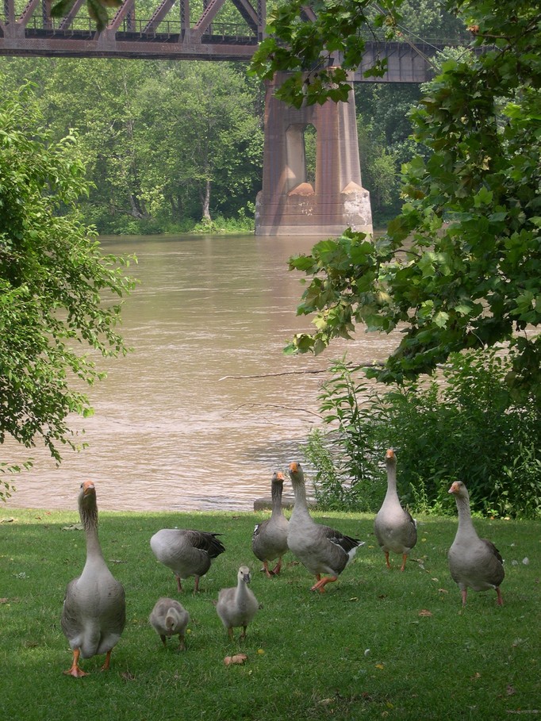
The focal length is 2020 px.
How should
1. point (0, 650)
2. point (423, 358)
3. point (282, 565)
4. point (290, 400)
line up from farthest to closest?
point (290, 400) → point (282, 565) → point (423, 358) → point (0, 650)

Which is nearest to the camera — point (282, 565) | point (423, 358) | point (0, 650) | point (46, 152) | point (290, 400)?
point (0, 650)

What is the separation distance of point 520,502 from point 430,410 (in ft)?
6.78

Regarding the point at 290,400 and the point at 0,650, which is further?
the point at 290,400

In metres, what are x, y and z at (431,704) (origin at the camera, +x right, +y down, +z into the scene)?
(0.91, 1.93, 11.35)

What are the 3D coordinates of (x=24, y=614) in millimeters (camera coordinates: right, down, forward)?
(-1827, 1889, 15039)

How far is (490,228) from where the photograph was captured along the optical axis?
12.3 meters

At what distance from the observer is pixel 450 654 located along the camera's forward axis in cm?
1295

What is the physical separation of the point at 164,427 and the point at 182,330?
26.0 metres

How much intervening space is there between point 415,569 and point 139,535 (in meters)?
4.42

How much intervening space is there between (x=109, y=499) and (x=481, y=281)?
15353 millimetres

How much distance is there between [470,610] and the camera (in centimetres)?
1508

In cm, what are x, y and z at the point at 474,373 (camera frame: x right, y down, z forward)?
(267, 17, 2641)

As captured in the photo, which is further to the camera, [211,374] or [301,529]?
[211,374]

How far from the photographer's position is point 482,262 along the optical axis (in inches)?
517

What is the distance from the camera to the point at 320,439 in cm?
3005

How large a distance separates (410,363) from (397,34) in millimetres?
2709

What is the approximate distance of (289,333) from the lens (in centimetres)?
6044

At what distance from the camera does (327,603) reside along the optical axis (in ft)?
50.6

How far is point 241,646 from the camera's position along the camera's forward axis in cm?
1334

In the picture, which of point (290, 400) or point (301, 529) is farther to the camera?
point (290, 400)

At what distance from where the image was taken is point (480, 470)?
25.2 meters

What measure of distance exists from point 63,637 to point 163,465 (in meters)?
18.0
